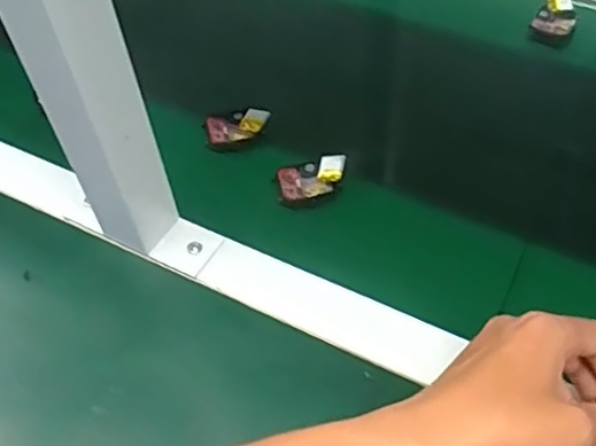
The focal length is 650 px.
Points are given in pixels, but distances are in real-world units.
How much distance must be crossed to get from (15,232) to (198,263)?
5.78 inches

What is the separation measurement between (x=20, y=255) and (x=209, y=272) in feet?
0.47

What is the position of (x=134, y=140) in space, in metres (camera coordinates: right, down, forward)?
(-0.101, -0.051, 0.407)

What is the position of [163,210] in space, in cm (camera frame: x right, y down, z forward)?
(-9.4, -0.9, 46.2)

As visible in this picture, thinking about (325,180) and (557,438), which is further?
(325,180)

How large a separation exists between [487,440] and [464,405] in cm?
1.8

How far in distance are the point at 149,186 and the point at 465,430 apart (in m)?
0.26

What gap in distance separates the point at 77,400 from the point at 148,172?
184 mm

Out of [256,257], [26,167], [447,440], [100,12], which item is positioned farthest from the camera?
[26,167]

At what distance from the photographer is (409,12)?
73.6cm

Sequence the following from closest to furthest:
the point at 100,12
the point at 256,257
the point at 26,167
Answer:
the point at 100,12 → the point at 256,257 → the point at 26,167

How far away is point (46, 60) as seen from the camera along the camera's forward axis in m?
0.34

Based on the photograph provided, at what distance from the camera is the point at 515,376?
30.3 cm

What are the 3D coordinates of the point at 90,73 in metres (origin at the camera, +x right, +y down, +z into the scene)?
(-0.111, -0.080, 0.351)

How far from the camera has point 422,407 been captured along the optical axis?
0.30 m

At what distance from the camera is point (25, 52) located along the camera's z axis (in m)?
0.34

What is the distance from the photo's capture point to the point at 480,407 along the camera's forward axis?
0.29 metres

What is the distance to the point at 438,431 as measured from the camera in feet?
0.94

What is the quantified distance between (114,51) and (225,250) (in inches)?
6.24

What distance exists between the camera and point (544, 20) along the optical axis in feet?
1.94

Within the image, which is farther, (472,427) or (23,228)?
(23,228)

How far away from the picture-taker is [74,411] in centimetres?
48.2

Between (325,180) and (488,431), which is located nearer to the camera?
(488,431)
